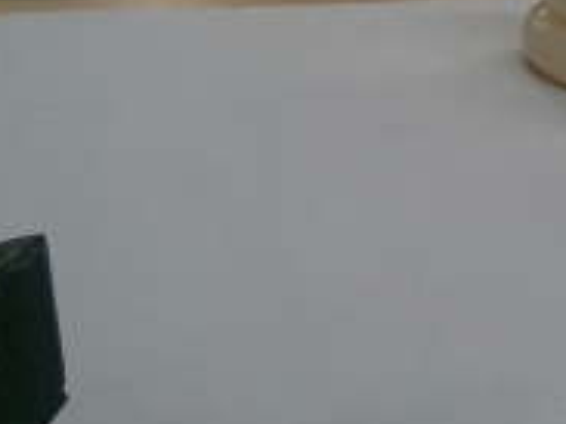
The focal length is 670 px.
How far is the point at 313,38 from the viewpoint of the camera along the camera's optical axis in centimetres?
39.9

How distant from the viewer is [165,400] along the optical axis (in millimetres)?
163

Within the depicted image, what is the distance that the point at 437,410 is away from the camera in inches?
6.52

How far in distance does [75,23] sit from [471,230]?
267 mm

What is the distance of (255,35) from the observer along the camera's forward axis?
398 mm

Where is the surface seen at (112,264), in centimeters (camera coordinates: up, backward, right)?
(-1.6, -20.8, -5.2)

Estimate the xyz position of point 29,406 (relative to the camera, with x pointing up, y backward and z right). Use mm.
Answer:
(-23, -81, -30)

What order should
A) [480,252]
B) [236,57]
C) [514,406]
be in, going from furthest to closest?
[236,57] > [480,252] > [514,406]

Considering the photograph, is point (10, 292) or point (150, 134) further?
point (150, 134)

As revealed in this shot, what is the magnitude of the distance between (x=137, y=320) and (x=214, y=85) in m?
0.17

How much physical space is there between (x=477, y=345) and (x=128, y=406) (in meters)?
0.10

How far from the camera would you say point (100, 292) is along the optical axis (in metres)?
0.20

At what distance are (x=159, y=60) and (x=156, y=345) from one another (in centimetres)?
21.1

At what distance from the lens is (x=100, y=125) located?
0.29 meters

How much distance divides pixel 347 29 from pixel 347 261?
239mm

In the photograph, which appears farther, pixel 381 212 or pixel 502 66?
pixel 502 66

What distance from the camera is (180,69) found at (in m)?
0.35

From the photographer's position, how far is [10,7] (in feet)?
1.52

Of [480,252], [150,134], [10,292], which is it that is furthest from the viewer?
[150,134]

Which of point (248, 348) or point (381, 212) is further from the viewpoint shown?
point (381, 212)

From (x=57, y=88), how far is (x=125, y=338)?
174 millimetres

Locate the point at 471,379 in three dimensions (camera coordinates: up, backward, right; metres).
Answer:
(-0.045, -0.175, 0.051)

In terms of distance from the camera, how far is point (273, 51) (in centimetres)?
37.8
